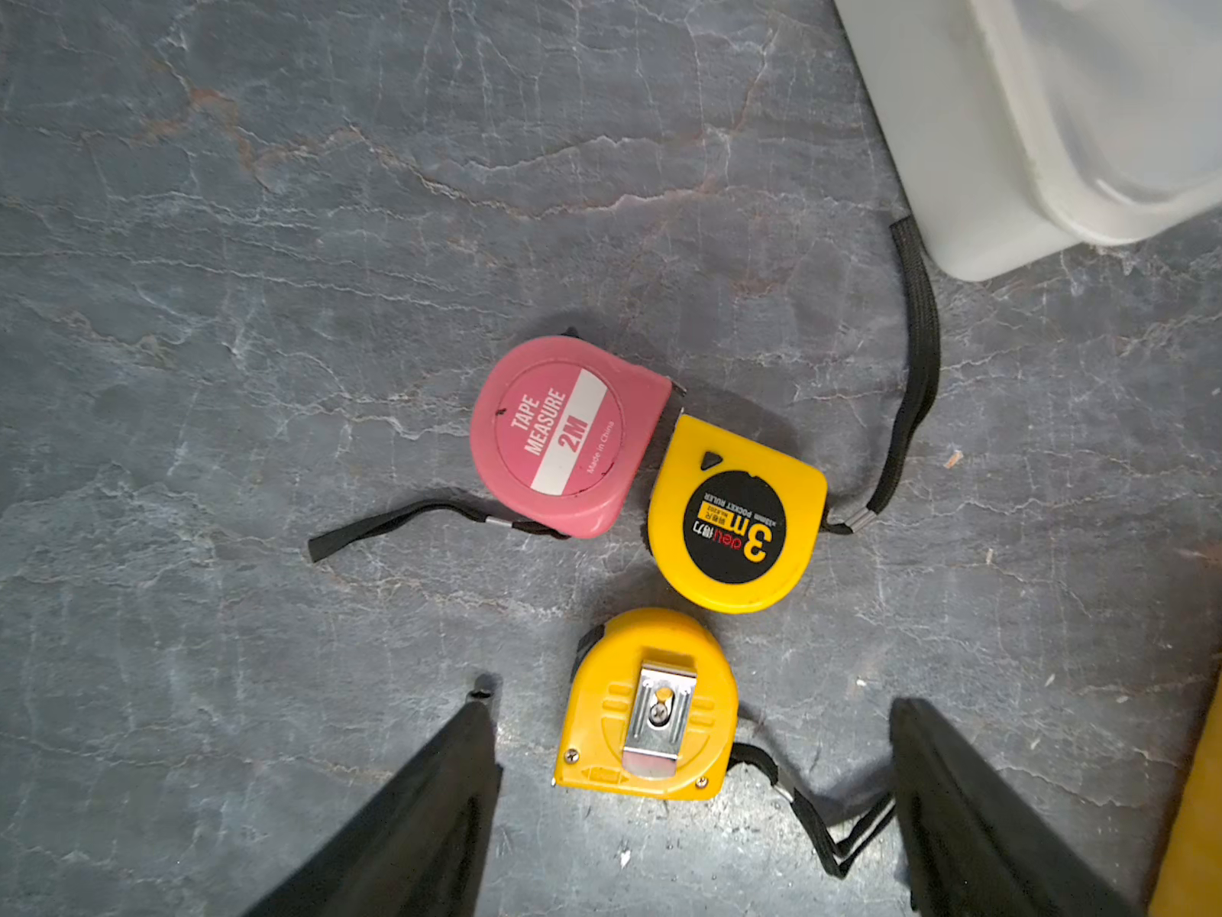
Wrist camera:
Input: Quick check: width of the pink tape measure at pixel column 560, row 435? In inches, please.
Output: approx. 2.2 inches
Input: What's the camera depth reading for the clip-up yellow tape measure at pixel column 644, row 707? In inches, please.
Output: approx. 6.6 inches
